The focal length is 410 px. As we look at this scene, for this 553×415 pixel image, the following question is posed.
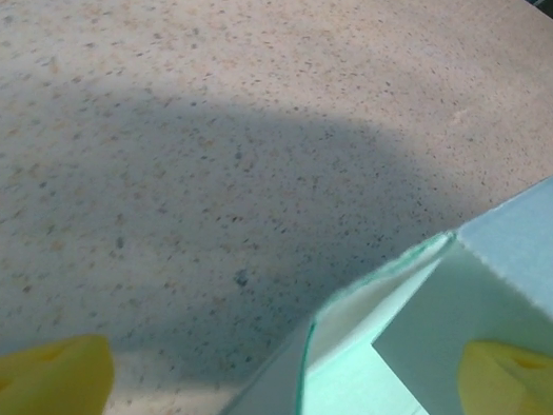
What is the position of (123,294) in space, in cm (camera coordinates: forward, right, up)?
(18.4, -6.9, -3.9)

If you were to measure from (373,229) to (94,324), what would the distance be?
0.183 m

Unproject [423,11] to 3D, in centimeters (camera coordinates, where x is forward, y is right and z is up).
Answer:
(42.1, 15.3, 20.3)

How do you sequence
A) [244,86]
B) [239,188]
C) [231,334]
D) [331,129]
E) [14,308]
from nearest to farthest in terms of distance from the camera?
[14,308], [231,334], [239,188], [244,86], [331,129]

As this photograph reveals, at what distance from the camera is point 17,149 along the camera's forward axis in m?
0.180

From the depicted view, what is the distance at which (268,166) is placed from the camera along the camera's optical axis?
24.9 centimetres

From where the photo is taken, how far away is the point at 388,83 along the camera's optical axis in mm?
344

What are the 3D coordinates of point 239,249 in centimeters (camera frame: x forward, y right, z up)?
(22.2, -2.0, -2.2)

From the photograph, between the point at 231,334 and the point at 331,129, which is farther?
the point at 331,129

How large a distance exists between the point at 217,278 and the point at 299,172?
0.090 meters

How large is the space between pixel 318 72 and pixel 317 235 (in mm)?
127

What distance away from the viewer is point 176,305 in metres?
0.195

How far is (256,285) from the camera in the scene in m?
0.220

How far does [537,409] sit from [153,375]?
155mm

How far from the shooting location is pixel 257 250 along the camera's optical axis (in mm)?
228

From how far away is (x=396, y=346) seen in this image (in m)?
0.118

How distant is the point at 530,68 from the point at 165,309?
0.555 m

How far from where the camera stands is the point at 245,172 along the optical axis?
9.44 inches

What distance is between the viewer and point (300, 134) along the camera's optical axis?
272 millimetres

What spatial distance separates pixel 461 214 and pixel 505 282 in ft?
0.889

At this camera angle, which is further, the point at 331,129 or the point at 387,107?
the point at 387,107

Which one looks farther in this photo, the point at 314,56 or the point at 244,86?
the point at 314,56

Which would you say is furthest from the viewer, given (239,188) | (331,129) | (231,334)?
(331,129)
